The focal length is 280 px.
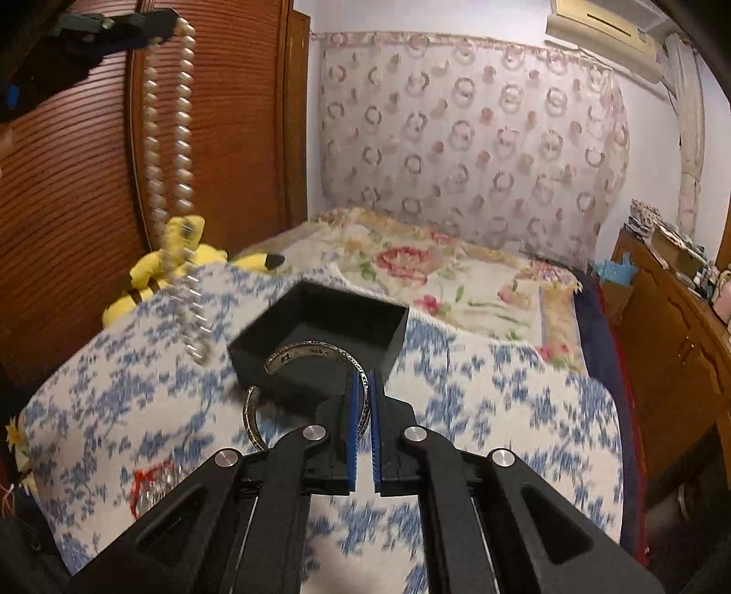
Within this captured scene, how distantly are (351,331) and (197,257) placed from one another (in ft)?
1.793

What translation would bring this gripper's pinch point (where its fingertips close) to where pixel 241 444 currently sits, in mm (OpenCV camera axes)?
(-107, 81, 76)

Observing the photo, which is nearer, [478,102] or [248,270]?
[248,270]

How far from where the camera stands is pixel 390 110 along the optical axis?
163.5 cm

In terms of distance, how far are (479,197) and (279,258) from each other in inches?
61.03

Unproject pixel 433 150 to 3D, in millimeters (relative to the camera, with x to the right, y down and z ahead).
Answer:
(480, -1093, 1686)

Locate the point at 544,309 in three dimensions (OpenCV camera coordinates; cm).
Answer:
(64.6, 0.3, 86.3)

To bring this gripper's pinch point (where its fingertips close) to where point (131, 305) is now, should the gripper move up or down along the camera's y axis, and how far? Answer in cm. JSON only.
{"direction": "up", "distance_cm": 4.2}

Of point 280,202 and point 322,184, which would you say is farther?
point 322,184

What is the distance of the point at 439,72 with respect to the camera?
1346 mm

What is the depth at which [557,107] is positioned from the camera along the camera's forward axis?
1.129 metres

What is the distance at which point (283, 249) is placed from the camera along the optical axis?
1.041 metres

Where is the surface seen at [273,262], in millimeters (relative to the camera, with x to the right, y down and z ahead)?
(-253, -126, 750)

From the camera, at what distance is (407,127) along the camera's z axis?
1.666m

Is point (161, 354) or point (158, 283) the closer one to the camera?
point (161, 354)

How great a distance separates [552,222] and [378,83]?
156.3 centimetres

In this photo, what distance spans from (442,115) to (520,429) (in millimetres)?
1961

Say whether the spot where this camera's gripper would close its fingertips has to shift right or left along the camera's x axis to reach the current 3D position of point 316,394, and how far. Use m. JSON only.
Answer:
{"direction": "left", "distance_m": 0.036}

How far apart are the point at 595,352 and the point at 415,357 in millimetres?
794

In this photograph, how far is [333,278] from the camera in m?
0.866

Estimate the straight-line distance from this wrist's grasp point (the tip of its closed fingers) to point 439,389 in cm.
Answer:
16.0

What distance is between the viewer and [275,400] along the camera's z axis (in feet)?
0.773

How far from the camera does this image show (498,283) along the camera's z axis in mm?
997

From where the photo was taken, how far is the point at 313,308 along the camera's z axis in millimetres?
320

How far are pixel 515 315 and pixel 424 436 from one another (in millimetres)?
889

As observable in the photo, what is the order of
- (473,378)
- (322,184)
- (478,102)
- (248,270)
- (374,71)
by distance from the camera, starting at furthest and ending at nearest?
1. (322,184)
2. (374,71)
3. (478,102)
4. (248,270)
5. (473,378)

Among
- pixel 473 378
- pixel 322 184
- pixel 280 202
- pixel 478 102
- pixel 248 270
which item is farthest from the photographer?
pixel 322 184
